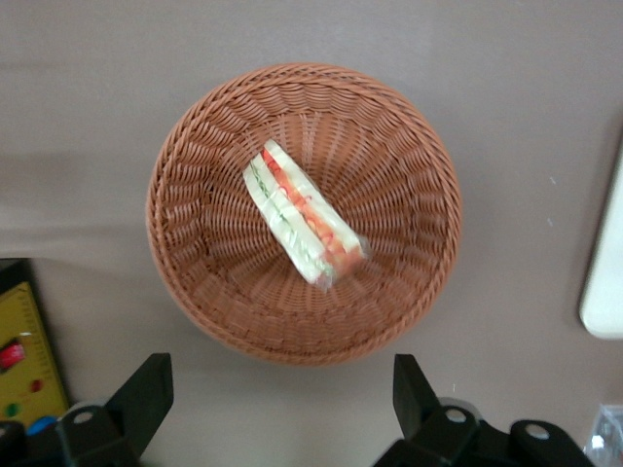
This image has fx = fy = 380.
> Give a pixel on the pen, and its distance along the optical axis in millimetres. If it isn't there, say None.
None
